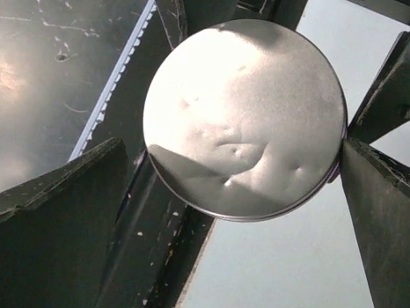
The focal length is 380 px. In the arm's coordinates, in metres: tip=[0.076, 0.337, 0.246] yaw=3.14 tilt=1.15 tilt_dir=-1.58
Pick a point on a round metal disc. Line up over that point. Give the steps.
Round metal disc: pixel (244, 117)
Spot straight below the gripper: (230, 146)
Gap right in the picture ≈ 0.006 m
Gap up in the picture ≈ 0.011 m
Picture right, in the arm's axes = (cos(yaw), sin(yaw)) = (cos(3.14), sin(3.14)) = (-1.000, 0.002)
Picture up, in the arm's axes = (-sin(yaw), cos(yaw)) = (-0.002, -1.000)
Move = gap right × picture right + gap up × picture up = 0.006 × (-1.000, 0.002) + 0.011 × (-0.002, -1.000) = (-0.006, -0.011) m
Target = tip + move = (0.076, 0.337) + (-0.006, -0.011) = (0.070, 0.326) m
Distance to move = √((-0.006)² + (-0.011)²) = 0.013 m
Lined up before moving (within 0.02 m)? 0.013 < 0.02, so yes
